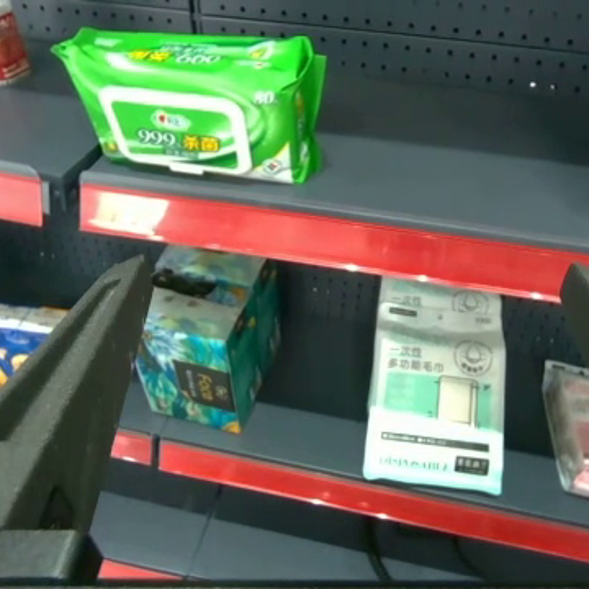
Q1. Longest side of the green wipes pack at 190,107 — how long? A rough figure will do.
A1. 7 in

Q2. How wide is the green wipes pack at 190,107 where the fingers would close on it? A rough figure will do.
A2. 4 in

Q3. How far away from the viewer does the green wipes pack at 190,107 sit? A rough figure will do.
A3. 15 in

